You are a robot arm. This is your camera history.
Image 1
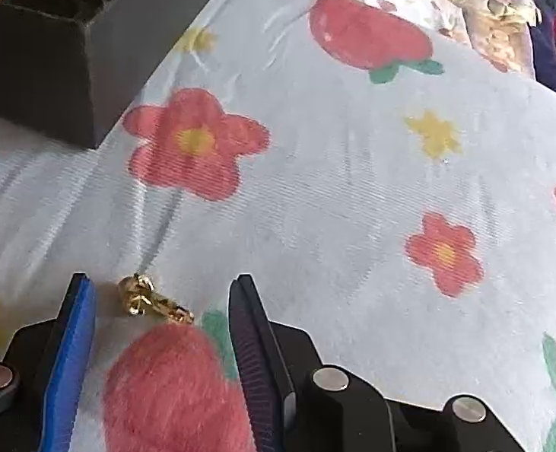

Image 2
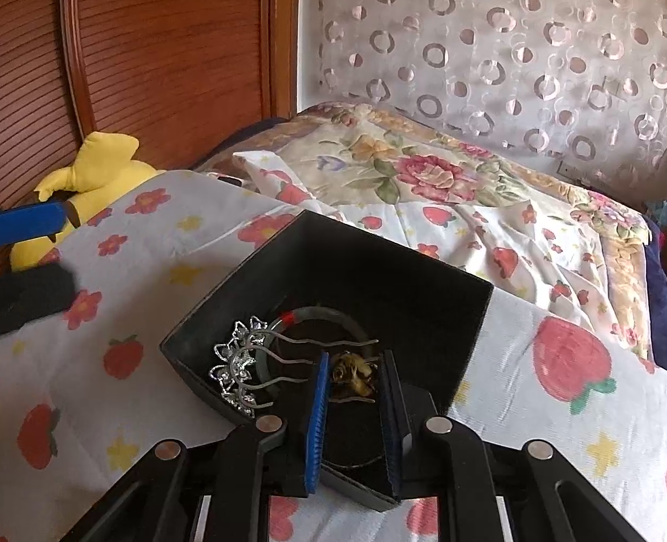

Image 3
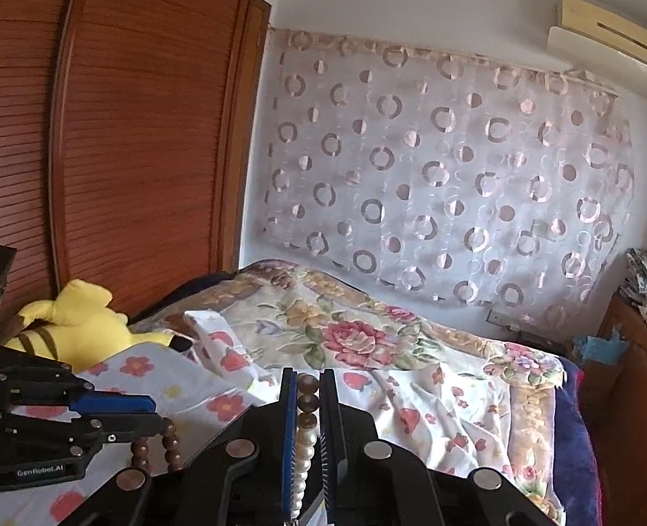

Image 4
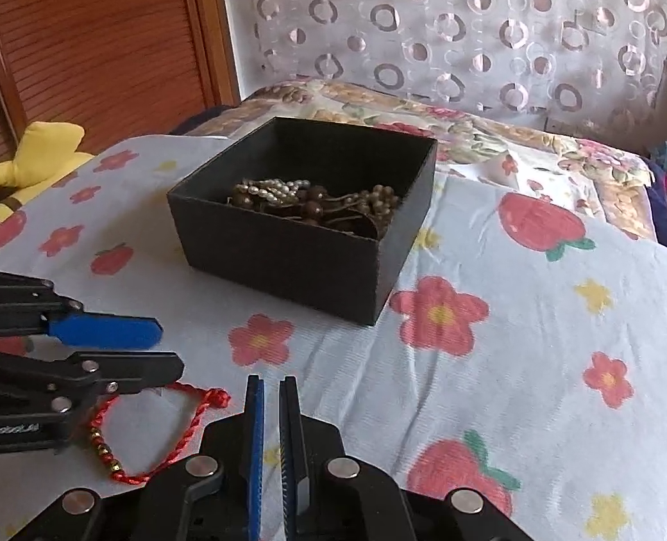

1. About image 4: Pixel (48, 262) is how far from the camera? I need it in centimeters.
Approximately 25.9 cm.
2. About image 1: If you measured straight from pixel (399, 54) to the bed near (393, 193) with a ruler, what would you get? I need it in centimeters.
10.4 cm or so.
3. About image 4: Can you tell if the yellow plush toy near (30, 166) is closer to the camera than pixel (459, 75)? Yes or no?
Yes.
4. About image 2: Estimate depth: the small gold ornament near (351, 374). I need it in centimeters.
Roughly 16.7 cm.
